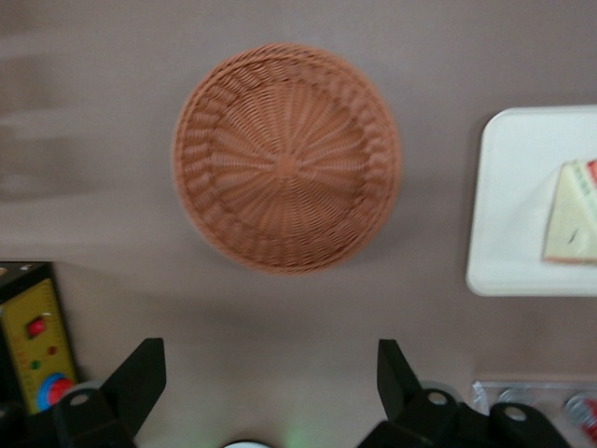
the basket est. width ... 29 cm
